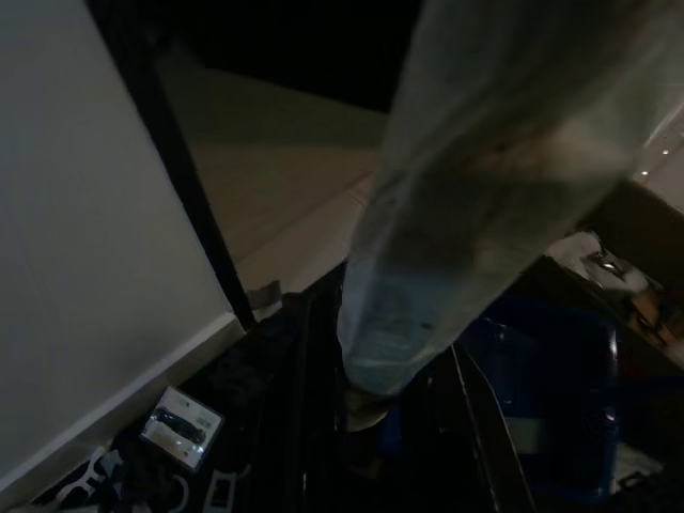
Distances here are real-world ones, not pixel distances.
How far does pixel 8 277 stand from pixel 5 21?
0.714ft

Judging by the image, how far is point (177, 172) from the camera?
17.49 inches

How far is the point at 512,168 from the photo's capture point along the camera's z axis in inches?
1.72

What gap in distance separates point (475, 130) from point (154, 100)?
0.401 metres

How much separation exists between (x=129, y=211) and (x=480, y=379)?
43.4 cm

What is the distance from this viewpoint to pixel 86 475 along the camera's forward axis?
593 millimetres

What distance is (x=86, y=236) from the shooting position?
412 millimetres

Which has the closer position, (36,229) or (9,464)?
(36,229)

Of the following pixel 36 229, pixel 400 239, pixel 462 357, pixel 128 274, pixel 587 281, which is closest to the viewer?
pixel 400 239

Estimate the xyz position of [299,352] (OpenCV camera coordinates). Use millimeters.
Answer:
(-8, 17, 77)

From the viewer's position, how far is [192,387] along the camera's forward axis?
65.7 centimetres

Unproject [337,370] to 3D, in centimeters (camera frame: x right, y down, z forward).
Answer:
(-0.2, 1.9, 7.3)

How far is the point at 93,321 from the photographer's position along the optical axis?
0.482 meters

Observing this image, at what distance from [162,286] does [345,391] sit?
0.511 meters

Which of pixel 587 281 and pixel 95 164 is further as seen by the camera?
pixel 587 281

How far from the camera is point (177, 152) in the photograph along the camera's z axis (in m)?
0.431

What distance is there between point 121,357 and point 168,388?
0.115 metres

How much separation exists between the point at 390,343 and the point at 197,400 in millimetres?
651

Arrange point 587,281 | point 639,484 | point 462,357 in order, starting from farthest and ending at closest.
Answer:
1. point 587,281
2. point 639,484
3. point 462,357

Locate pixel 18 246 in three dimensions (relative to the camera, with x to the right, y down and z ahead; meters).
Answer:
(-0.286, -0.009, 0.369)

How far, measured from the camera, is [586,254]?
73.1 cm

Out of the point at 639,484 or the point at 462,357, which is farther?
the point at 639,484

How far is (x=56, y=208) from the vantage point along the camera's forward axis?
37.3 centimetres
